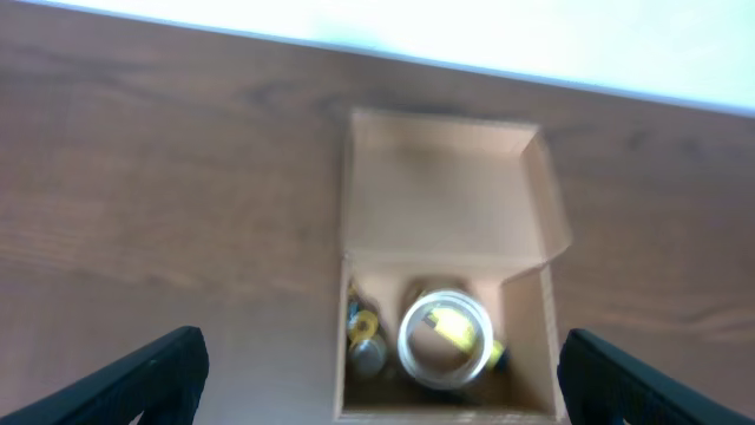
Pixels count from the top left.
The separation between the fingertips and the box at <454, 208> measures 11.6 in.
